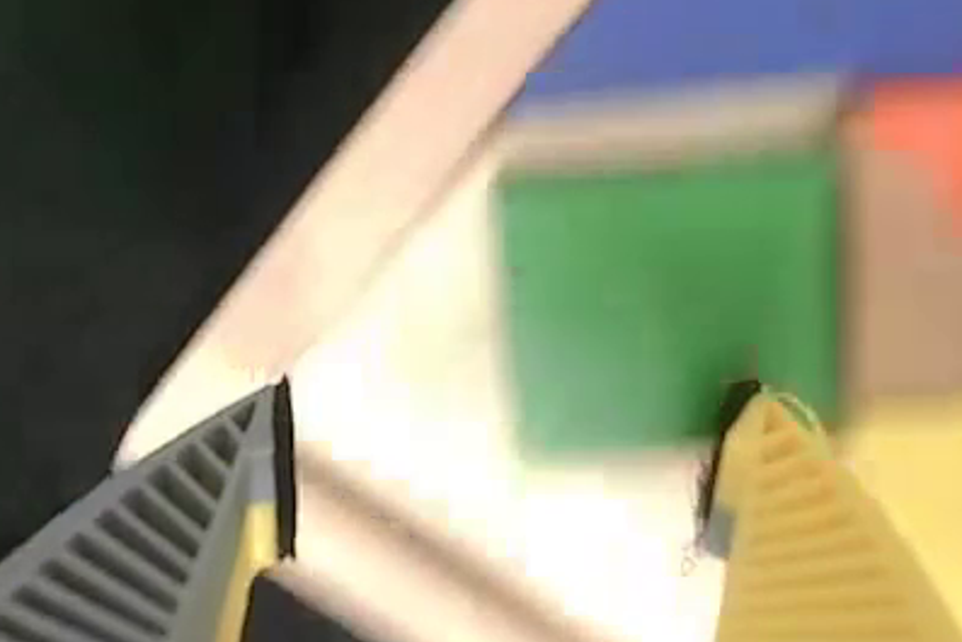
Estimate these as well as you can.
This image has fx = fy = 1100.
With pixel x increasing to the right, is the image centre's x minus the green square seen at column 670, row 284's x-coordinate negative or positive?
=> negative
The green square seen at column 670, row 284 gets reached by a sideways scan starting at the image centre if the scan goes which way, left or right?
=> right
